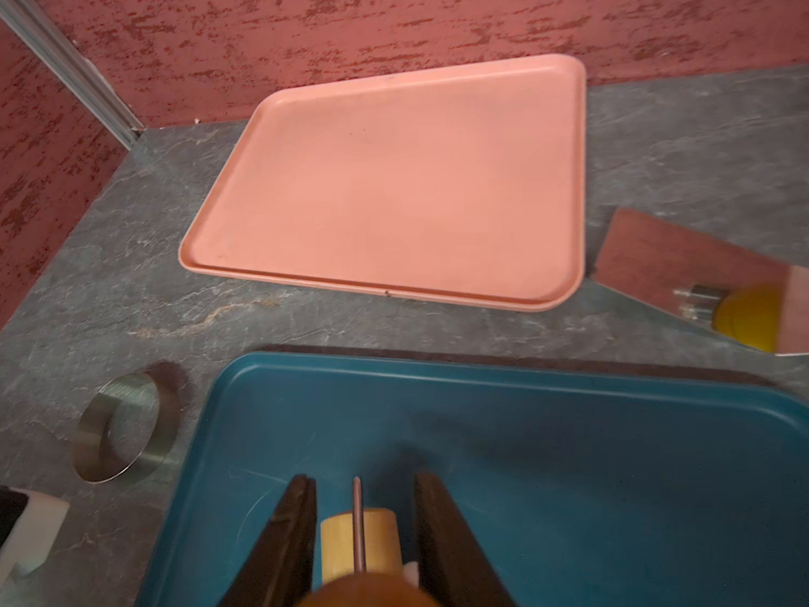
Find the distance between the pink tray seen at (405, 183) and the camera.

35.4 centimeters.

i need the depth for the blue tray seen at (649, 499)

19.1 centimeters.

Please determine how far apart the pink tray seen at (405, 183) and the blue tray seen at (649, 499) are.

27.9 centimeters.

